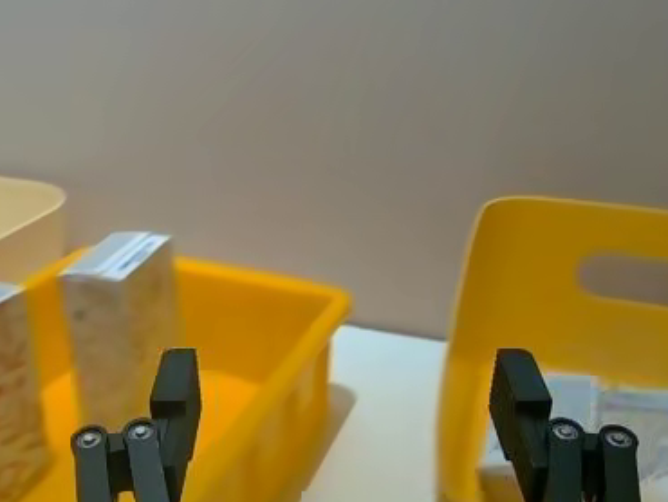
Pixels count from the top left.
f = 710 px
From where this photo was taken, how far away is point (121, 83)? 19.7 inches.
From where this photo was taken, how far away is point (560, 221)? 16.6 inches.
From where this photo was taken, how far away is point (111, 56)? 19.5 inches.
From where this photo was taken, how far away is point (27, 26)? 19.8 inches.
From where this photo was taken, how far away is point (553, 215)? 16.6 inches.
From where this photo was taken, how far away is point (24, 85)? 20.6 inches.
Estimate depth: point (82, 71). 19.9 inches.
